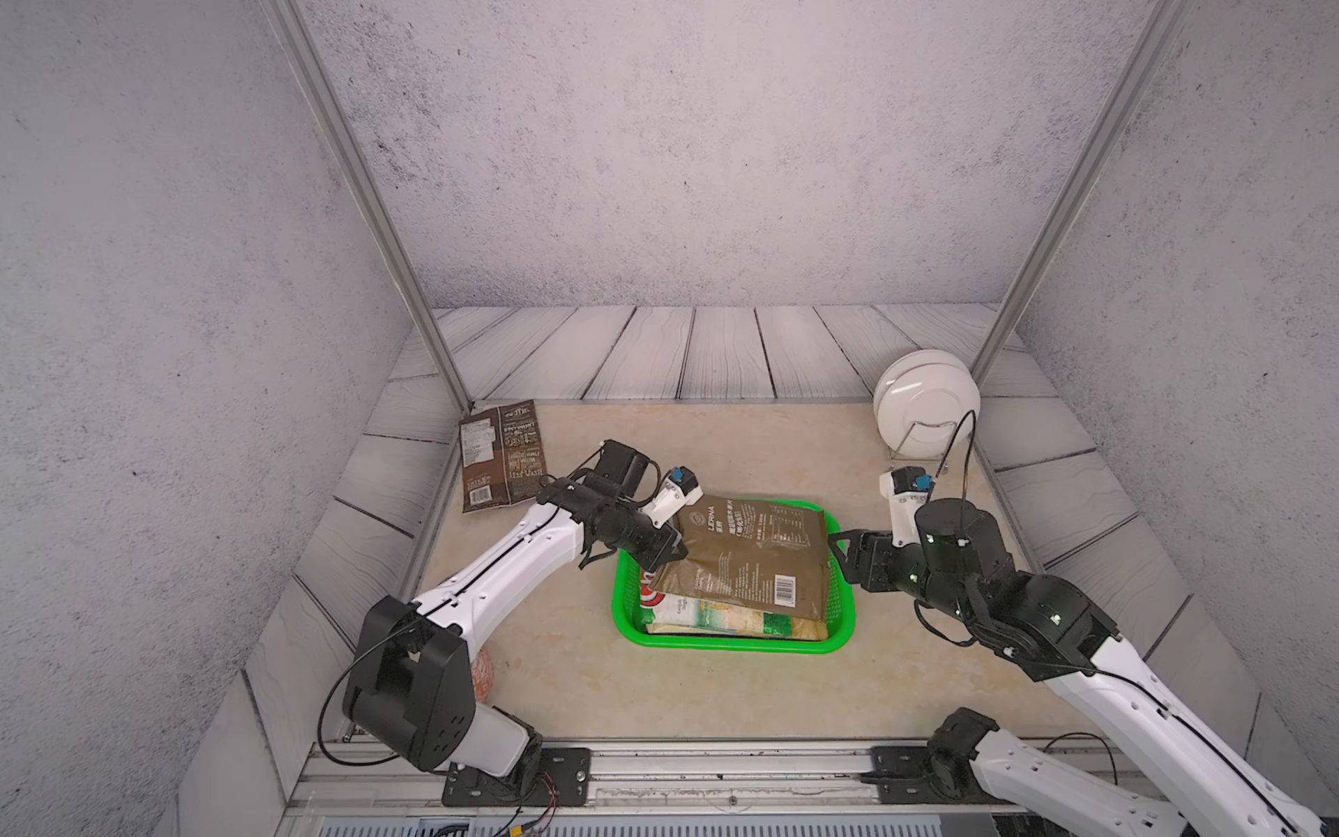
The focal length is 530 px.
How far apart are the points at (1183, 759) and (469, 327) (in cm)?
120.1
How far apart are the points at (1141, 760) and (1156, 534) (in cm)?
47.4
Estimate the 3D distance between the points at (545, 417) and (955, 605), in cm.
93.5
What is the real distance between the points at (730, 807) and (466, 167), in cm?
105.6
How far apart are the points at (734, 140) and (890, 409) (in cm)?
56.9
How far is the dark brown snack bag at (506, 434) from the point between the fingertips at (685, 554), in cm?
55.3
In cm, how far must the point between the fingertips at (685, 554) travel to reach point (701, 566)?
3.1
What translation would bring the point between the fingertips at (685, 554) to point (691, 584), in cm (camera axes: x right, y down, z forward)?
1.0, 4.4, -0.4
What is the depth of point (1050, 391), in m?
0.981
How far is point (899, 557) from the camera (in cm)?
59.4
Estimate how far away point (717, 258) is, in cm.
99.6
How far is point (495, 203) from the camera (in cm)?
92.4
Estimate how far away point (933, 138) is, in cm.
84.6
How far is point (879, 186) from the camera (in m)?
0.901
